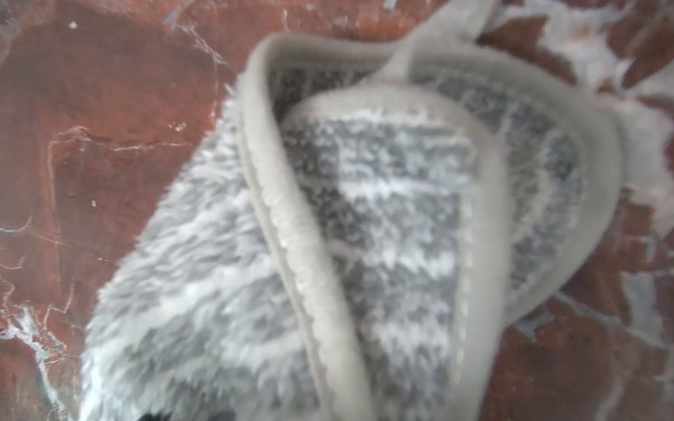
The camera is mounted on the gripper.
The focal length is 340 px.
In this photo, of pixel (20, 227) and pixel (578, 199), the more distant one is pixel (20, 227).
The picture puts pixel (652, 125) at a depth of 0.10 m.
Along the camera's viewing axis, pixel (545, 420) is 0.10 m out.
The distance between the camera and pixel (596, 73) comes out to 0.10 m.
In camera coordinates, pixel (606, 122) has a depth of 0.10 m.
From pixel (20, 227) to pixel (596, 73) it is 0.22 m.
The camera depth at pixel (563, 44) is 0.10 m.
